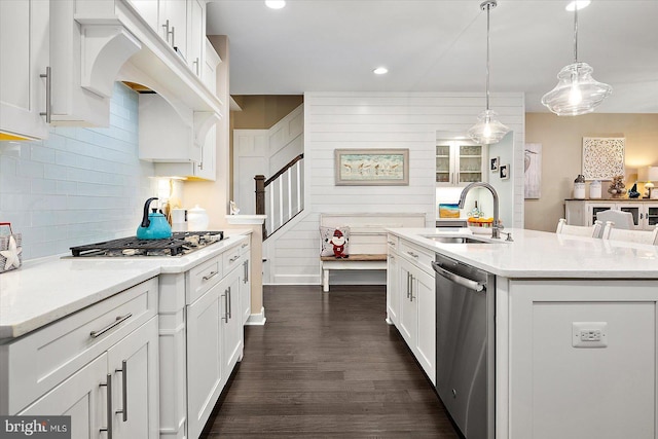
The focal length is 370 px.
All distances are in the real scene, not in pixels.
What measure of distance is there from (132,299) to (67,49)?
0.91m

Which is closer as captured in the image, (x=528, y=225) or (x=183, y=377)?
(x=183, y=377)

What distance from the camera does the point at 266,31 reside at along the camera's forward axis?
3740mm

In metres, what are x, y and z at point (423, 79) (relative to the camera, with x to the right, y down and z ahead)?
(1.33, -1.98, 5.22)

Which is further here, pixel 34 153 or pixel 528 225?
pixel 528 225

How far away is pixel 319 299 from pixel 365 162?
228 centimetres

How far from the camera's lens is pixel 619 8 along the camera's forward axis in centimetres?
336

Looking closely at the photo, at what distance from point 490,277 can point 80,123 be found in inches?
66.4

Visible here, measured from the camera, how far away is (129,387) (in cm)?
119

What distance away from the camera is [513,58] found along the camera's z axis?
4477 millimetres

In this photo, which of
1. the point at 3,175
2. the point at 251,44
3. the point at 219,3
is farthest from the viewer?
the point at 251,44

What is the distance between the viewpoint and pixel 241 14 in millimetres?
3420

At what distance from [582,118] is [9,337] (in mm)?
8632

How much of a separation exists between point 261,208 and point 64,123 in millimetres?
3842

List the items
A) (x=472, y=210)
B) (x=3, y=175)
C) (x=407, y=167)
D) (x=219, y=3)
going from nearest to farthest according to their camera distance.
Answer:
1. (x=3, y=175)
2. (x=219, y=3)
3. (x=407, y=167)
4. (x=472, y=210)

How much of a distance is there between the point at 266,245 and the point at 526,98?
16.0 ft

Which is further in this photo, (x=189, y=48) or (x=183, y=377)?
(x=189, y=48)

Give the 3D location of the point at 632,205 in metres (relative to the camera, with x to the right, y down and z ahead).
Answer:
(5.25, -0.25, 6.38)

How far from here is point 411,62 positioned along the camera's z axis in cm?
458

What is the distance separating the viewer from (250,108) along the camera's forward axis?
22.3 feet

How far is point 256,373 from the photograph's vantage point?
255cm

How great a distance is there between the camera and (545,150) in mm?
7039

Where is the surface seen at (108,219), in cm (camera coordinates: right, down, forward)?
(-131, 0, 219)
